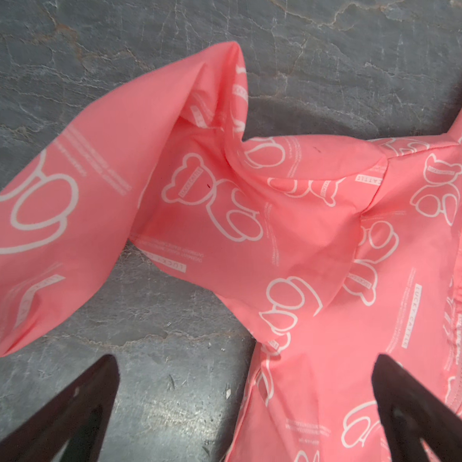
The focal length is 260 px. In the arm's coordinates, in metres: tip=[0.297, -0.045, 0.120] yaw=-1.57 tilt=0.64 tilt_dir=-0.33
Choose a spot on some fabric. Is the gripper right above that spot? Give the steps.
Fabric: at (340, 236)
Going straight down, the gripper lands at: (208, 313)
Gap right in the picture ≈ 0.100 m
Gap up in the picture ≈ 0.056 m
Picture right, in the arm's axes = (cos(yaw), sin(yaw)) = (cos(-1.57), sin(-1.57)) = (0.001, -1.000)
Picture up, in the arm's axes = (-sin(yaw), cos(yaw)) = (1.000, 0.001)
Move = gap right × picture right + gap up × picture up = 0.100 × (0.001, -1.000) + 0.056 × (1.000, 0.001) = (0.056, -0.100) m
New position = tip + move = (0.297, -0.045) + (0.056, -0.100) = (0.353, -0.145) m
Distance to move = √(0.056² + (-0.100)²) = 0.115 m
Lined up (within 0.02 m)? 0.115 ≥ 0.02, so no
